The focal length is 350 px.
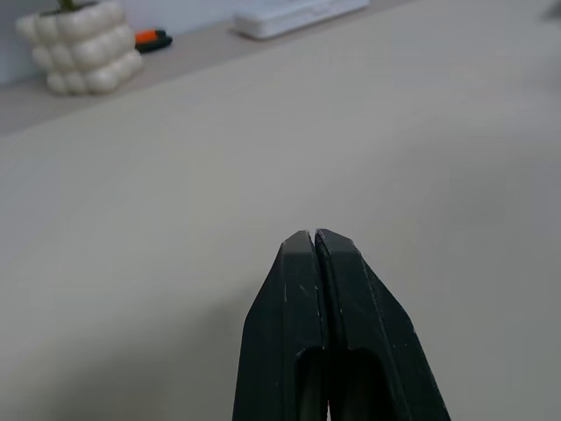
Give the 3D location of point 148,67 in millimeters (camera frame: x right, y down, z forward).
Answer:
(-162, -179, 424)

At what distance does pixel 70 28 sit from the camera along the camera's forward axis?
334mm

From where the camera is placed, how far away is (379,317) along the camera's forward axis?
6.3 cm

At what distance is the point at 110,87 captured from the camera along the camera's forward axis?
372 mm

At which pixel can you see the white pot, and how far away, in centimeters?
[81,58], 35.0 centimeters

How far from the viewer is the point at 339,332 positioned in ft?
0.200

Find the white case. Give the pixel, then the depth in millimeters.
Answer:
(298, 13), 443 millimeters

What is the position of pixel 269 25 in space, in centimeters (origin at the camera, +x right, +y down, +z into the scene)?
(-1.3, -23.5, 43.2)

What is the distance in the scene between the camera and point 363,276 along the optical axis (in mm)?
70

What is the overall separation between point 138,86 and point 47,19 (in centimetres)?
9.9

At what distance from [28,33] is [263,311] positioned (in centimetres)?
42.7

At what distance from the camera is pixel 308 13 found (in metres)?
0.451

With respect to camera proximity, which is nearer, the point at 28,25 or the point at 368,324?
the point at 368,324

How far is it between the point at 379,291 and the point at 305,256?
1.7 cm

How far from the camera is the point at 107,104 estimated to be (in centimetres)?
34.6

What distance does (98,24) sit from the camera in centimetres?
35.3
